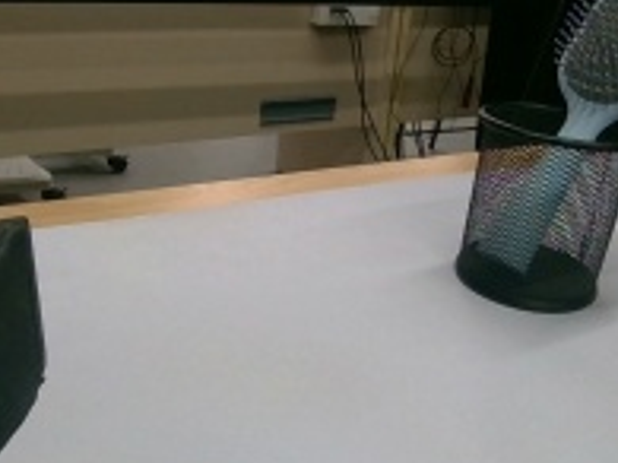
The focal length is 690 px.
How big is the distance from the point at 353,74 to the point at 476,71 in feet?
1.26

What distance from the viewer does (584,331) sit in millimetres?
374

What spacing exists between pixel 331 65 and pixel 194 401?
4.763 feet

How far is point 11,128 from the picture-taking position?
138.5 centimetres

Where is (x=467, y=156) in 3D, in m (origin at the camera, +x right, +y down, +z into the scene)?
(0.164, -0.078, 0.717)

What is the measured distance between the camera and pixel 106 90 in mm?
1445

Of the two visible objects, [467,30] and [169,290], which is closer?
[169,290]

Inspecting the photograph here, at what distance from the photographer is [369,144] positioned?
1802 millimetres

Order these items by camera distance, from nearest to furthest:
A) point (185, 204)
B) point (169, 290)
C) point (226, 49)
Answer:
point (169, 290)
point (185, 204)
point (226, 49)

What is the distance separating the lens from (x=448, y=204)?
0.53 metres

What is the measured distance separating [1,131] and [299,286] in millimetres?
1188

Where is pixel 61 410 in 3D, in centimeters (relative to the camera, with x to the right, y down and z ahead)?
(-10.1, 7.3, 28.2)

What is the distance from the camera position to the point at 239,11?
1.50 metres

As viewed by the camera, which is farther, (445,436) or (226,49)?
(226,49)

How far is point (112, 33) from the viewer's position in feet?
4.58

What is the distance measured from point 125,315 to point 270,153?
6.970 feet

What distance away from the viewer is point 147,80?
147.8cm

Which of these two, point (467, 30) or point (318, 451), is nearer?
point (318, 451)

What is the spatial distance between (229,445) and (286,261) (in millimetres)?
164

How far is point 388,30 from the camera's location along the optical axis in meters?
1.69

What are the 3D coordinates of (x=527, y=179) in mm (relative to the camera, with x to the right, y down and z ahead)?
(116, -28, 368)

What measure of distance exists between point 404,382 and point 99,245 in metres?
0.21

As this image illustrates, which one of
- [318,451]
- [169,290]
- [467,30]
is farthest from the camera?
[467,30]
